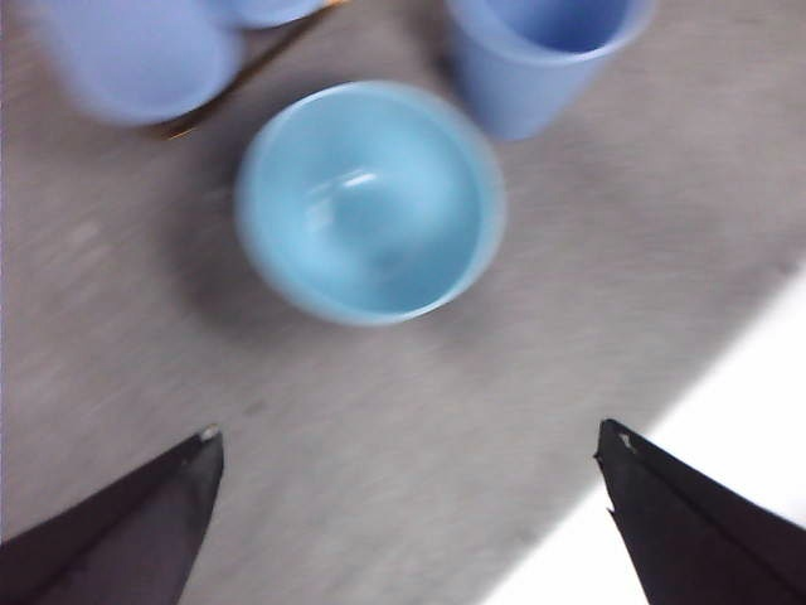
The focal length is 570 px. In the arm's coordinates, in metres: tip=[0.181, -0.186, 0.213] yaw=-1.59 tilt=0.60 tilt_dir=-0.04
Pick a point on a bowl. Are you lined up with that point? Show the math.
Bowl: pixel (367, 203)
Going straight down, the gripper lands at: (410, 441)
Gap right in the picture ≈ -0.023 m
Gap up in the picture ≈ 0.130 m
Picture right, in the arm's axes = (cos(yaw), sin(yaw)) = (cos(-1.59), sin(-1.59)) = (-0.019, -1.000)
Picture up, in the arm's axes = (-sin(yaw), cos(yaw)) = (1.000, -0.019)
Move = gap right * picture right + gap up * picture up = -0.023 * (-0.019, -1.000) + 0.130 * (1.000, -0.019) = (0.130, 0.021) m
Target = tip + move = (0.181, -0.186) + (0.130, 0.021) = (0.311, -0.165) m
Length of the move = sqrt(0.130^2 + 0.021^2) = 0.132 m
Lined up (within 0.02 m)? 0.132 >= 0.02, so no
